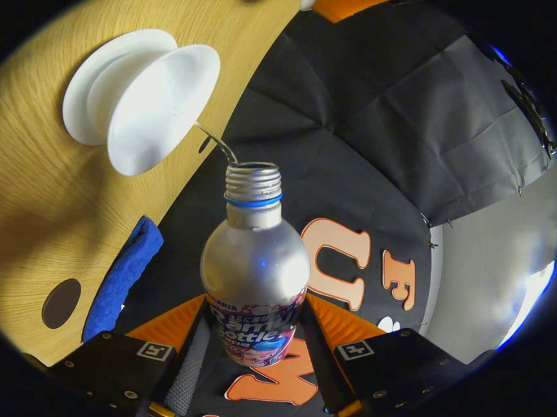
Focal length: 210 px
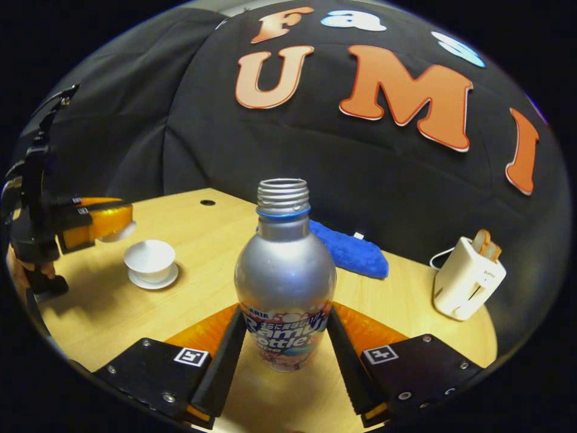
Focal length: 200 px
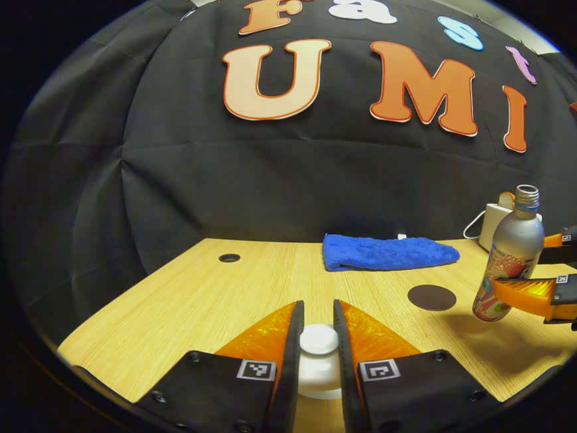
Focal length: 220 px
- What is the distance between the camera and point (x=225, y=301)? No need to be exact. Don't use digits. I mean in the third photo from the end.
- Nine centimetres.
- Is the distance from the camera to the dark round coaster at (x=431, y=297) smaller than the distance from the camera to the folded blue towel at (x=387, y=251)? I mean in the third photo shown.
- Yes.
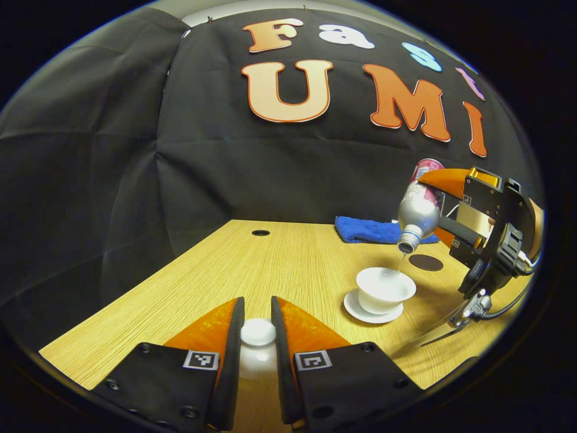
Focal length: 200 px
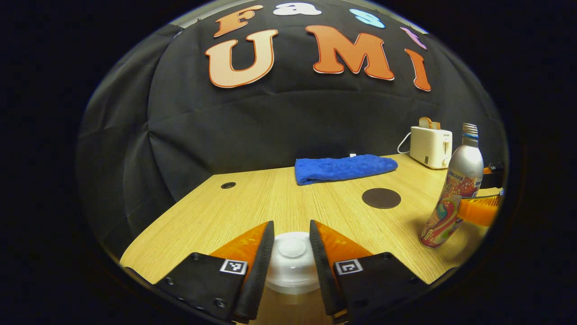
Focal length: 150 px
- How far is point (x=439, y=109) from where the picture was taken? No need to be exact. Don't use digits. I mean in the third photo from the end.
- Forty centimetres.
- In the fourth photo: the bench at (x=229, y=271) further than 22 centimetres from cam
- Yes.
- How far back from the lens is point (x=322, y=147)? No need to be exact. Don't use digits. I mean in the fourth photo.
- Fifty-nine centimetres.
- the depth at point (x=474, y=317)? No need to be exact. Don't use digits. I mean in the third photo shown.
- Nineteen centimetres.
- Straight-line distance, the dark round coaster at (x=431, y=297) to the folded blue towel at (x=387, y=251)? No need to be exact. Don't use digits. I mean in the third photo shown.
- Nineteen centimetres.
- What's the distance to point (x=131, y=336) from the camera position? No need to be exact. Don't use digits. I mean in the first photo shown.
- Seven centimetres.
